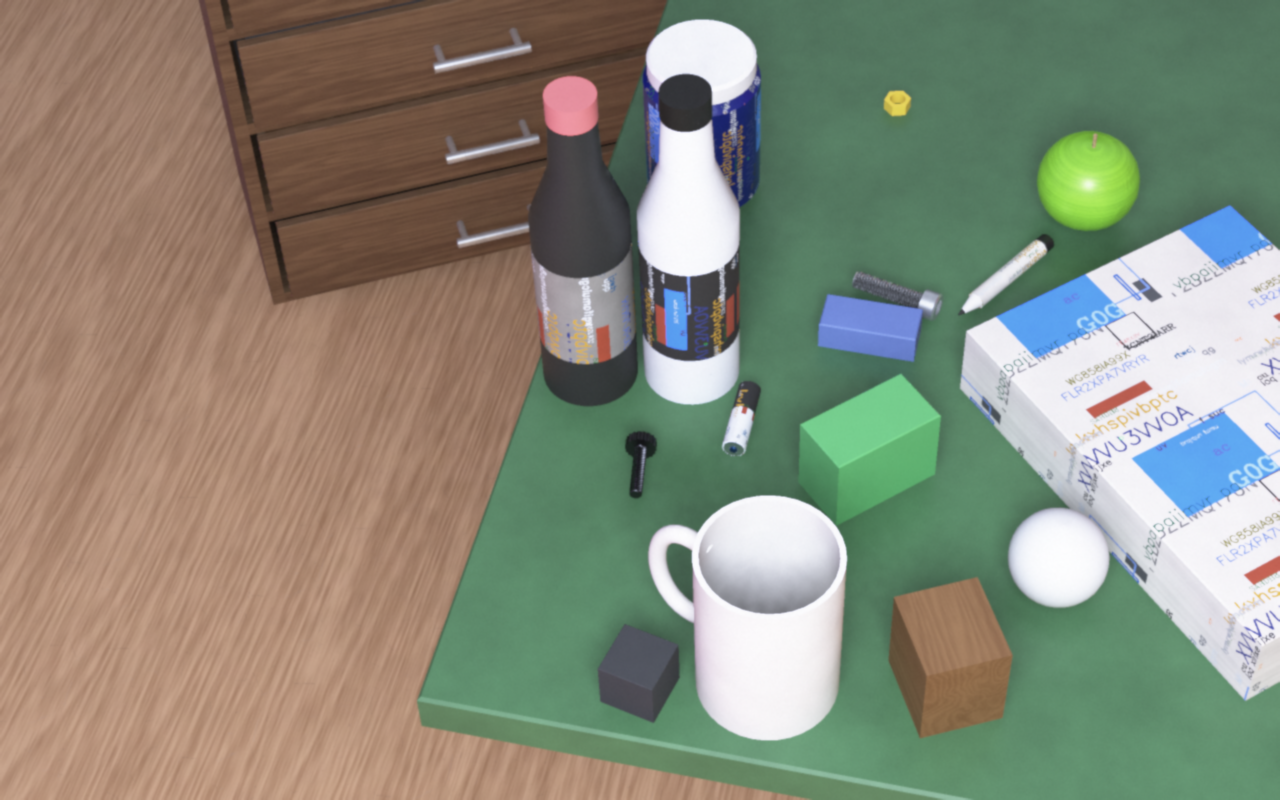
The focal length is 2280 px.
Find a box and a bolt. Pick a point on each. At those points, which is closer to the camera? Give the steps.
Box: pixel (868, 449), depth ≈ 131.6 cm
Bolt: pixel (900, 294), depth ≈ 145.3 cm
Compare the depths: 131.6 < 145.3
Closer: box
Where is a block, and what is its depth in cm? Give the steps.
Pixel: (949, 657)
Opposite edges: (933, 588), (967, 726)
Span in the image = √((967 - 933)² + (726 - 588)²) = 142 px
True span ≈ 8.0 cm
Distance = focal length × true span / span in the image = 2280 × 8.0 / 142 = 128.5 cm
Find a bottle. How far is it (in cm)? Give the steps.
Pixel: (582, 256)
Opposite edges: (530, 245), (630, 237)
Span in the image = √((630 - 530)² + (245 - 237)²) = 100 px
True span ≈ 5.9 cm
Distance = focal length × true span / span in the image = 2280 × 5.9 / 100 = 134.5 cm
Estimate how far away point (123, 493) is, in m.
2.38
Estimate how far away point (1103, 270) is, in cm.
140.5
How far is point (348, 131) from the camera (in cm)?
238.6
